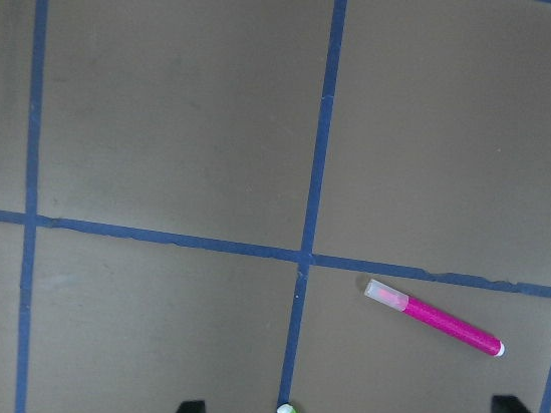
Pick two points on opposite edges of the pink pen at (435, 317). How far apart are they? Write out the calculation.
Real size ~ 13.5 cm
Opposite edges: (367, 285), (504, 351)
Size in the image = sqrt((504 - 367)**2 + (351 - 285)**2) = 152 px
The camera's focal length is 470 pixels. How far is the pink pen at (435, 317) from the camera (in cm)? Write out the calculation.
Depth = focal length * real size / size in the image = 470 * 13.5 / 152 = 41.7 cm
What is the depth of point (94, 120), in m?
0.39
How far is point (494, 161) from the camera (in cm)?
39.0
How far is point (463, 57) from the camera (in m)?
0.38
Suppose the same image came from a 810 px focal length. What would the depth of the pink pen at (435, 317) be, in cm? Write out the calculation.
Depth = focal length * real size / size in the image = 810 * 13.5 / 152 = 71.9 cm
